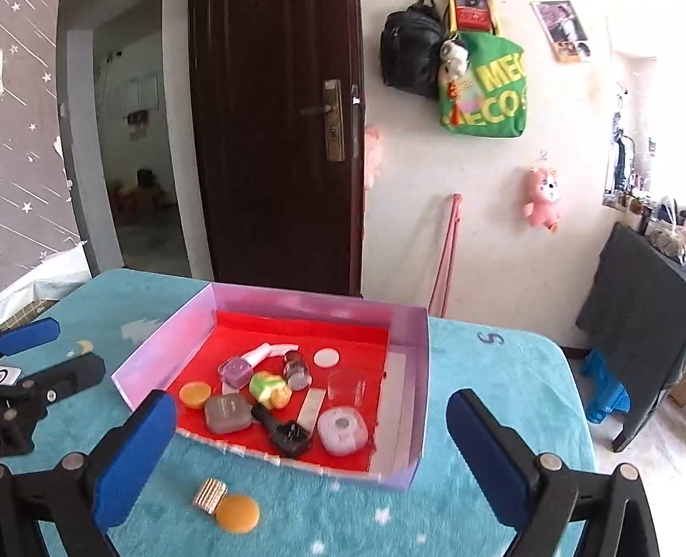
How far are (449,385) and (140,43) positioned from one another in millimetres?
5013

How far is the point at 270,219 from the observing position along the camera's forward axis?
4.112 ft

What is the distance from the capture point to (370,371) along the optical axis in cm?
39.7

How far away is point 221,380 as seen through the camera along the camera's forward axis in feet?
1.240

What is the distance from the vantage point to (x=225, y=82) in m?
1.070

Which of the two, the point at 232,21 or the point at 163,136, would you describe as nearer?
the point at 232,21

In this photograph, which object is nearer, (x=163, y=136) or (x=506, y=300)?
(x=506, y=300)

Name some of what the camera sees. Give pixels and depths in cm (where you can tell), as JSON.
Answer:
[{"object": "white case", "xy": [342, 431], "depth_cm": 29.1}, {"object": "black key fob", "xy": [288, 434], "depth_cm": 29.1}, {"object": "grey case", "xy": [227, 412], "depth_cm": 31.0}, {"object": "green toy", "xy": [268, 388], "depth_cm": 33.1}, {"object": "orange disc", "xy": [236, 514], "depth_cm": 21.3}, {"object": "cable", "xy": [2, 375]}]

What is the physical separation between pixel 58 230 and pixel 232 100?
810 mm

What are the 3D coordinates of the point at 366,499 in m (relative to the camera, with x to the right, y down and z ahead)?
(0.026, 0.200, 0.250)

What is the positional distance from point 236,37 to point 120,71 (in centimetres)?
403.5

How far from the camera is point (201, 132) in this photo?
1.258 meters

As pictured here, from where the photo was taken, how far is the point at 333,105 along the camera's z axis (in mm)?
906

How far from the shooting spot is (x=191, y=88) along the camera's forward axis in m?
1.184

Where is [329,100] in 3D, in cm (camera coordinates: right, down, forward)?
(-3.1, -55.1, 90.6)

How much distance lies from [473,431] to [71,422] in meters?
0.450

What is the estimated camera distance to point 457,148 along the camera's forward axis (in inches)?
45.61

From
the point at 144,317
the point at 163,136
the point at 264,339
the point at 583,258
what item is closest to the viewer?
the point at 264,339
